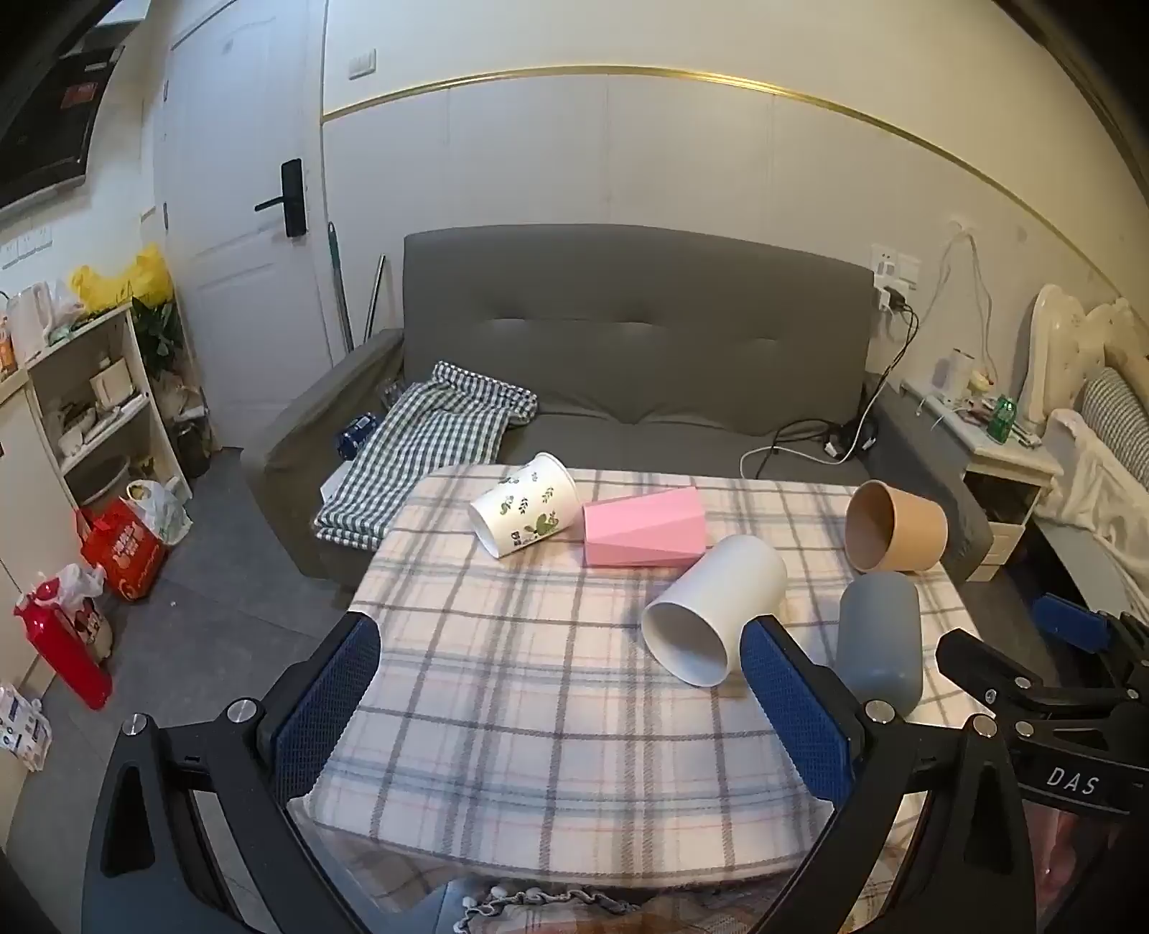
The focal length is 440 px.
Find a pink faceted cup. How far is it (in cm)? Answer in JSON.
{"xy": [643, 527], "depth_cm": 33.7}
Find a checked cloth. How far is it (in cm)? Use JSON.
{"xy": [423, 444], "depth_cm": 82.2}
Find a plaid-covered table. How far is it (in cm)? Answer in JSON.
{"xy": [503, 690], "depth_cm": 27.5}
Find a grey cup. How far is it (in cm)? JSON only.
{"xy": [880, 641], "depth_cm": 22.3}
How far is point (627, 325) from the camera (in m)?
0.93
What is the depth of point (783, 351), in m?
0.88
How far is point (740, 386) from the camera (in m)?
0.93
